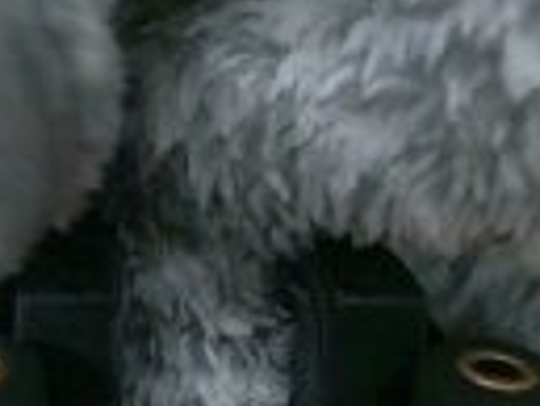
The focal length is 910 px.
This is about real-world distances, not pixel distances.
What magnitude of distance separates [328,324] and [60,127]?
0.028 m

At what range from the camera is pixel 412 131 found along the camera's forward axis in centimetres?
8.0

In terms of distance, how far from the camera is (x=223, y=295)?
0.280 ft

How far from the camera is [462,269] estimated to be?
9.7 cm

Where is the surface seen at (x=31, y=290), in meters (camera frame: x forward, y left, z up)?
(0.075, 0.020, -0.007)

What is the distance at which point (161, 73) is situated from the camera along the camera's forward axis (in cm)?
8.2

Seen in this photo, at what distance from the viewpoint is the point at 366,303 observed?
78 mm

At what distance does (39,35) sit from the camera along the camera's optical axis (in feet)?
0.242

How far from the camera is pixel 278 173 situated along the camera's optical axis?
0.081m

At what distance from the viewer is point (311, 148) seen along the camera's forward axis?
8.0 centimetres

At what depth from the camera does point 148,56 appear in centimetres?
8.3

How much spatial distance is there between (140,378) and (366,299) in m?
0.022

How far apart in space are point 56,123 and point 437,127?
3.2 centimetres

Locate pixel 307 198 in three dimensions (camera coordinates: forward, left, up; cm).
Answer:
(8.3, -0.3, 0.0)

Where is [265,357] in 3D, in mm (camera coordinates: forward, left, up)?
(86, 1, -14)

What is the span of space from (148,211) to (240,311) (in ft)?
0.042
